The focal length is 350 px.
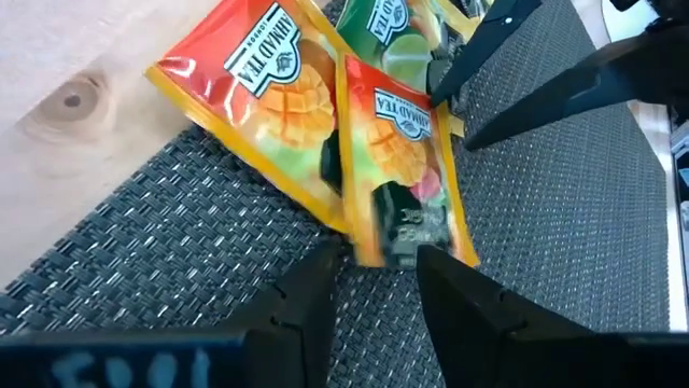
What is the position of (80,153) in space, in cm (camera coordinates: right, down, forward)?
(-6.0, -1.0, 7.8)

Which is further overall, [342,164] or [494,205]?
[494,205]

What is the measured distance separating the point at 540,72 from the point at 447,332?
21.7 centimetres

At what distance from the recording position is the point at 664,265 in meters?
0.314

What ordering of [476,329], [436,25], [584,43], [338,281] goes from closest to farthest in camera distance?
[476,329] < [338,281] < [436,25] < [584,43]

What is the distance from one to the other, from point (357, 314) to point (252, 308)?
0.054 metres

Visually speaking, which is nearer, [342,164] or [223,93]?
[223,93]

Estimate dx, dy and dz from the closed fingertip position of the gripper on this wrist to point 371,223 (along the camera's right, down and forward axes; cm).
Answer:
(-0.2, -1.1, 0.4)

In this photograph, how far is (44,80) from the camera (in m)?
0.077

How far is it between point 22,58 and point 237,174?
0.052 meters

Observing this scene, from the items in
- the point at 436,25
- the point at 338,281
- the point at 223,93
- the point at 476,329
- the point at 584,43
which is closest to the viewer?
the point at 476,329

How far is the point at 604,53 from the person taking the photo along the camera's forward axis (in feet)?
0.432

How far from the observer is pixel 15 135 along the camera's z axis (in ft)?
0.237

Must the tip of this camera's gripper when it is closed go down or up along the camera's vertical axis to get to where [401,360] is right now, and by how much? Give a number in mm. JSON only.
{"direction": "down", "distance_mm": 37}

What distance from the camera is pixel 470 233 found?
0.505 ft

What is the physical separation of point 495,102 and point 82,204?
186 mm

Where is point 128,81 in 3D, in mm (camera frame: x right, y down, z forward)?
(-55, -29, 87)

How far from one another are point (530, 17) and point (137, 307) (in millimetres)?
282

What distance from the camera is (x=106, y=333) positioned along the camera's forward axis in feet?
0.117

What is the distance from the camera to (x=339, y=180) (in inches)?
4.43

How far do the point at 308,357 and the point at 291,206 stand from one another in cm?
4.7

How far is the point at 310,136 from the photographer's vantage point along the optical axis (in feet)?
0.352

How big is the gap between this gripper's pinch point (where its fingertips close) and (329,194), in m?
0.025

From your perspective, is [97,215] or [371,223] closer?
[97,215]

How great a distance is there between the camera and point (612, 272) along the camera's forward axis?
239mm

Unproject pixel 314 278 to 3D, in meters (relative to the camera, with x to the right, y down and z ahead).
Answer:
(-0.007, 0.019, 0.080)

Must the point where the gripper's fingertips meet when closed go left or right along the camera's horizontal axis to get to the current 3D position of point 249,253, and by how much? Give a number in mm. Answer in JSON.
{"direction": "left", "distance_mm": 37}
